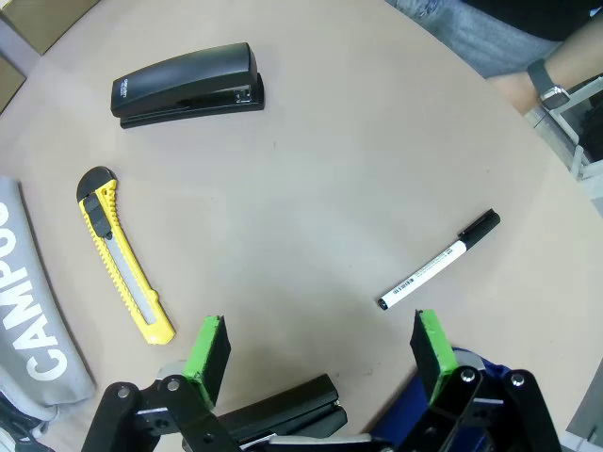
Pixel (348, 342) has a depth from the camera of 24.9 cm.
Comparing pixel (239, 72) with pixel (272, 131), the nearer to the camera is pixel (239, 72).
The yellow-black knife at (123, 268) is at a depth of 23.4 cm.
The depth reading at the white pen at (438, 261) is 26.3 cm.
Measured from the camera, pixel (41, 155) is 23.3 cm away.
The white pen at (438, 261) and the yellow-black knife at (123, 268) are 25.0 cm apart.
